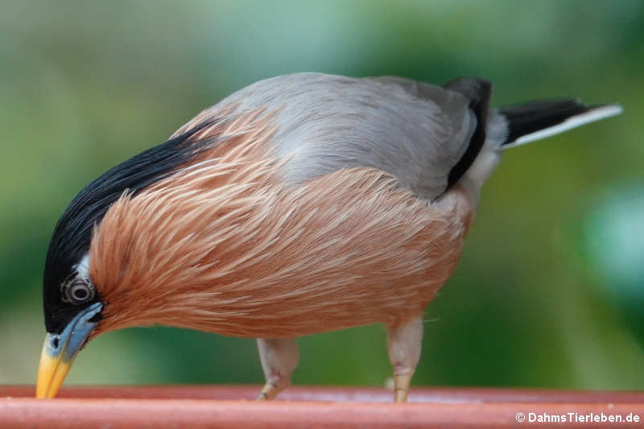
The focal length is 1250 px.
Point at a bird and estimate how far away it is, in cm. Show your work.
Pixel: (290, 217)
Edge pixels: (44, 302), (620, 109)
Size in pixels = sqrt((620 - 44)^2 + (302 - 109)^2) = 607 px
Real size ≈ 17.0 cm
Depth = focal length * real size / size in pixels = 1250 * 17.0 / 607 = 35.0 cm
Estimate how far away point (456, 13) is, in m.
0.497
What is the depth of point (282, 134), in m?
0.360
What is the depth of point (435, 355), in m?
0.498
